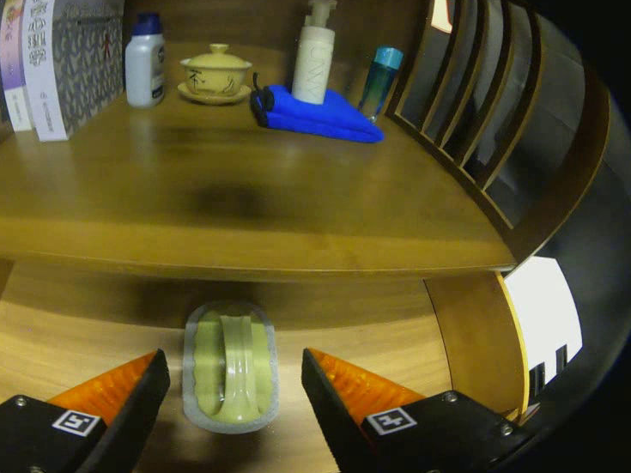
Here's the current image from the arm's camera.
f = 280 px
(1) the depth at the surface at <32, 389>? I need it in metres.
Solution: Roughly 0.105 metres
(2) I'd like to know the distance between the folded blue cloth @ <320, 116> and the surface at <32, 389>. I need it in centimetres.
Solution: Roughly 41.2 centimetres
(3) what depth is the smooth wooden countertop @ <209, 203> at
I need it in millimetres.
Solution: Roughly 161 millimetres
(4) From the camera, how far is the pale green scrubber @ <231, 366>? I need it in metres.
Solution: Roughly 0.169 metres
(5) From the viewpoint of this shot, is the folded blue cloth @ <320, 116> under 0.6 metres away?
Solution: Yes
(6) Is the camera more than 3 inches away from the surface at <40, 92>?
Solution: Yes
